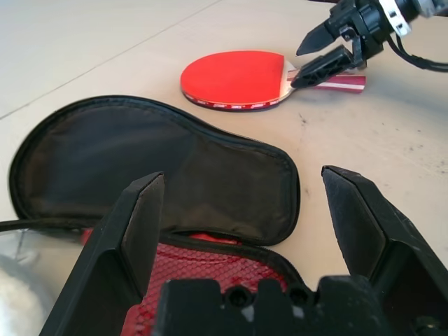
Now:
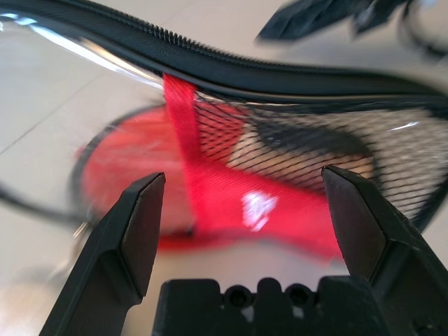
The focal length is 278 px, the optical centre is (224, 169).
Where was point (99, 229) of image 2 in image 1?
on the gripper
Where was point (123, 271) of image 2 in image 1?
on the gripper
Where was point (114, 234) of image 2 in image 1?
on the gripper
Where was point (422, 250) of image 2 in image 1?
on the gripper
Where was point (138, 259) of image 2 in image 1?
on the gripper
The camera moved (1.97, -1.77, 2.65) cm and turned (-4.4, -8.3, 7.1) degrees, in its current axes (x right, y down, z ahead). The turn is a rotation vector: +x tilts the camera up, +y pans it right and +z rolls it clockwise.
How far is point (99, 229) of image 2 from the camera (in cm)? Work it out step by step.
In image 1: it moves with the camera, so can't triangulate
Depth ≈ 8.5 cm
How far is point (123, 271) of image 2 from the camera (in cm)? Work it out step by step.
In image 1: it moves with the camera, so can't triangulate
Depth ≈ 8.3 cm
